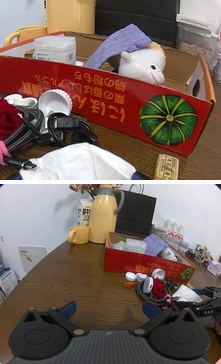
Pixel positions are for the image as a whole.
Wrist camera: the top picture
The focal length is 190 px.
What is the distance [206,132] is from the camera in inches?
9.39

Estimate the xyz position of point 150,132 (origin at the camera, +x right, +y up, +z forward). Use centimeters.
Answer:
(4.4, -4.4, 19.5)

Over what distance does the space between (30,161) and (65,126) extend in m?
0.072

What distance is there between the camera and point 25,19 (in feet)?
2.825

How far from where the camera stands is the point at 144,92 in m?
0.180

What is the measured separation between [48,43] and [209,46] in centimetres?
41.0

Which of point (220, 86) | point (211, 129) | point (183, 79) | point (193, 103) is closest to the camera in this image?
point (193, 103)

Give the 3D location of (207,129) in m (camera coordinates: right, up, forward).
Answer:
(0.147, -0.049, 0.248)

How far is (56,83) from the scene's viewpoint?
22.2cm

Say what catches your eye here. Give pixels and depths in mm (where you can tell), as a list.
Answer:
- red box (102, 102): 206 mm
- braided cable (24, 132)
- crumpled white tissue (82, 177): 109 mm

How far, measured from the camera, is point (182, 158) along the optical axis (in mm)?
187

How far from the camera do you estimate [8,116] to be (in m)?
0.171

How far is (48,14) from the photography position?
49.2cm

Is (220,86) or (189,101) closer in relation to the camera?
(189,101)

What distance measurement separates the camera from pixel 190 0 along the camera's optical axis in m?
0.536

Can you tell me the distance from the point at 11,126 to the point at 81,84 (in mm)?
88

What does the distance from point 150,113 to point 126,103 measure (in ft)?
0.088
